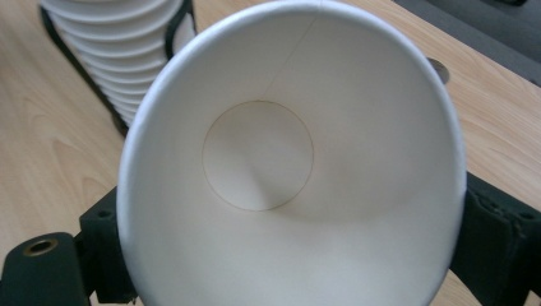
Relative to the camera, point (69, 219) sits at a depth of 23.7 cm.
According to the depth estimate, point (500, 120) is 31.4 cm from the camera.
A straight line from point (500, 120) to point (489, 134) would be 3.0 cm long.
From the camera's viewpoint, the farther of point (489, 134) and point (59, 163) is point (489, 134).
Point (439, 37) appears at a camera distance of 38.0 cm.
